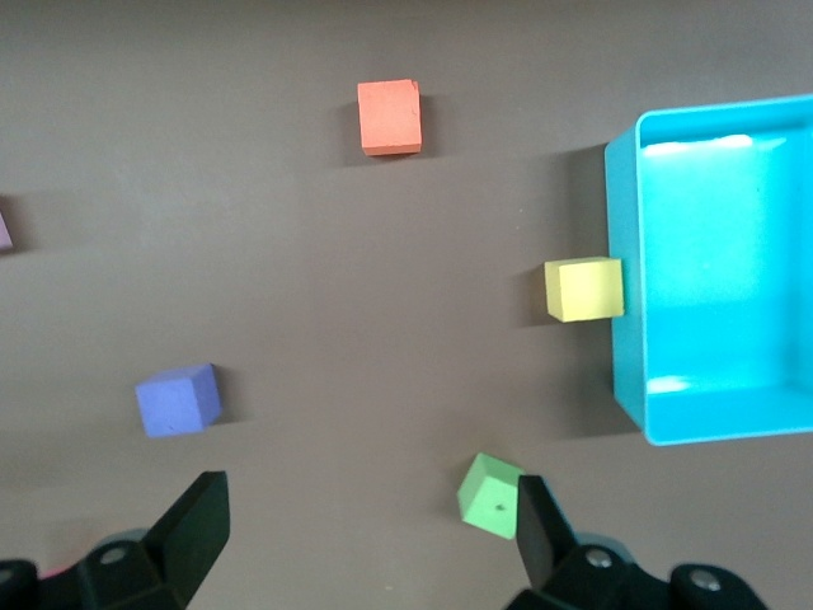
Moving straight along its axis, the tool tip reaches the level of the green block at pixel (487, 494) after 35.7 cm.
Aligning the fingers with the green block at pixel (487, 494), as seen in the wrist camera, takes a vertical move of 19.1 cm down.
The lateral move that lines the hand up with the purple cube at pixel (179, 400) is 23.4 cm left.
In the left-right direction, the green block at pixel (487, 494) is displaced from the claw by 10.0 cm right.
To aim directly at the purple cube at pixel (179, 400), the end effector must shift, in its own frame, down.
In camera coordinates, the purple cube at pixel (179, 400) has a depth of 52.8 cm.
